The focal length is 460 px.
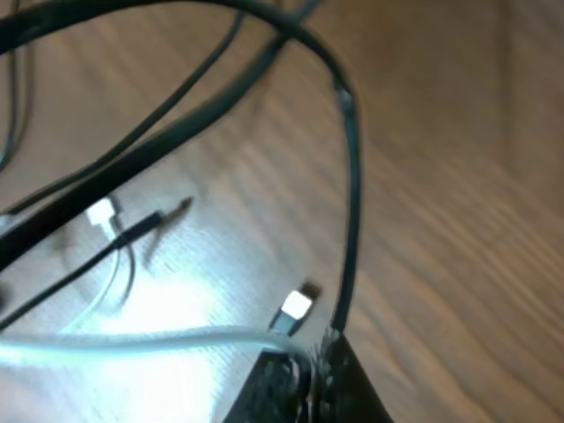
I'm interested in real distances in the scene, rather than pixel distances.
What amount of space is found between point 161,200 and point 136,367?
4.39 inches

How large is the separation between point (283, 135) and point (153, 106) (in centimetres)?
8.6

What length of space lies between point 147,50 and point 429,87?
0.572 ft

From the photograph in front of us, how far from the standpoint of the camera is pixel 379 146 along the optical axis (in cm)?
26.3

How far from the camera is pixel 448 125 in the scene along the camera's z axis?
0.834ft

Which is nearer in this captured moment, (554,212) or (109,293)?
(554,212)

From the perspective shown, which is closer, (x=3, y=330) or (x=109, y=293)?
(x=109, y=293)

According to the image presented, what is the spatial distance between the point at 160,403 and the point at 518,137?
27.2cm

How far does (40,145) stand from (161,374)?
0.567 ft

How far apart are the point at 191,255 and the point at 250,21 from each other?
14.8cm

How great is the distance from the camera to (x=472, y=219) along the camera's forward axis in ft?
0.83

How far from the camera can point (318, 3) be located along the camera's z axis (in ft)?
0.88

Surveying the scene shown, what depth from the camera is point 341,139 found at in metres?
0.27

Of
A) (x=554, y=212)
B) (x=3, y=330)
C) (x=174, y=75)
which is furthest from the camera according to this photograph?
(x=3, y=330)

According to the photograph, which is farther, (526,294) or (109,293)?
(109,293)

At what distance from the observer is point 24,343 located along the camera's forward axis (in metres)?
0.32

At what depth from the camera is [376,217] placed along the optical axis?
26.5cm

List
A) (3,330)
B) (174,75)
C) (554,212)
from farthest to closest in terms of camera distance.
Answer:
1. (3,330)
2. (174,75)
3. (554,212)

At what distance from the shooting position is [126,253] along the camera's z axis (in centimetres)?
30.1

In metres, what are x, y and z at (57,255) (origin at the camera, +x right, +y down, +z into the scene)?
(-0.151, 0.030, 0.313)

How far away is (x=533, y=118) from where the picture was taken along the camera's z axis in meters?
0.24

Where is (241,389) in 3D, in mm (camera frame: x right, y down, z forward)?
(-25, 112, 288)

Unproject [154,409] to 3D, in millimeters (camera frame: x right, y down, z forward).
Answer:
(-83, 130, 302)
